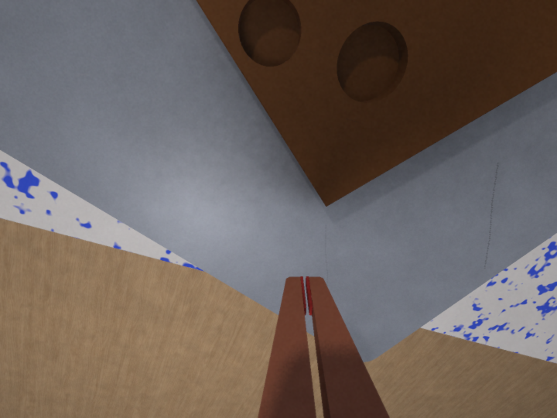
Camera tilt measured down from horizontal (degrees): 64
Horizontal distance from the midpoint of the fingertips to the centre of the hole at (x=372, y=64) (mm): 82
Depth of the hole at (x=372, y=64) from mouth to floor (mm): 8
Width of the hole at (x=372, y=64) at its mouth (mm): 28
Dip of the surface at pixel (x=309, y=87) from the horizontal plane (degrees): 0
